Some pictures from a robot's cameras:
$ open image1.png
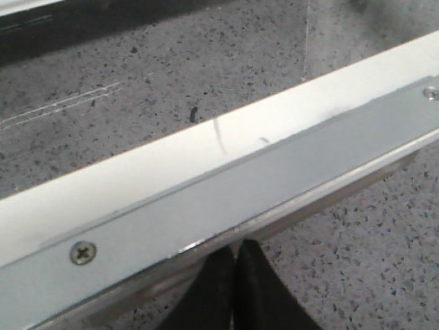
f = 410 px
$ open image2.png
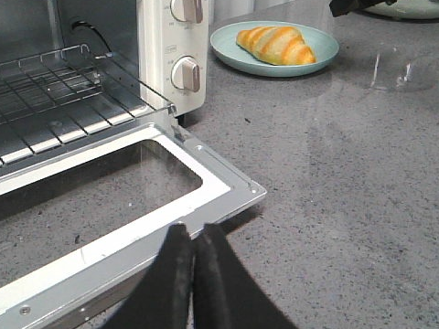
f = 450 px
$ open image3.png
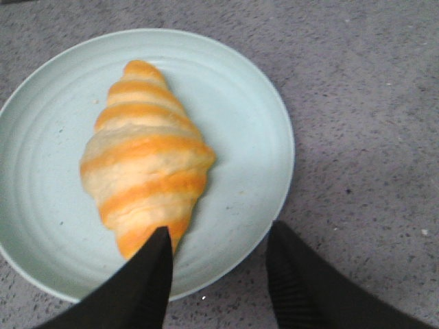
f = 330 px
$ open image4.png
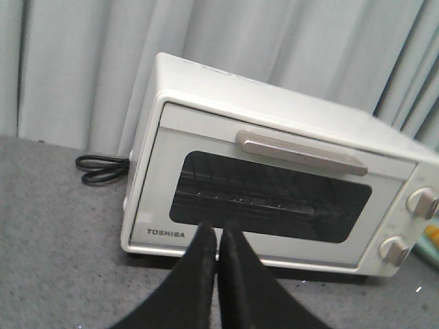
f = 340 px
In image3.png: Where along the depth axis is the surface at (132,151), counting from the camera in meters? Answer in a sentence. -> I'd say 0.196m.
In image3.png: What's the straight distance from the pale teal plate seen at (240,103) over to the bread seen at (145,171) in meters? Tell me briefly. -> About 0.105m apart.
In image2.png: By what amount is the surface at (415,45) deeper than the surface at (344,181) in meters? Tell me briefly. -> Looks like 0.296m.
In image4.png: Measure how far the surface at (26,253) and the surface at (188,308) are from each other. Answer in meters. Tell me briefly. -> 0.366m
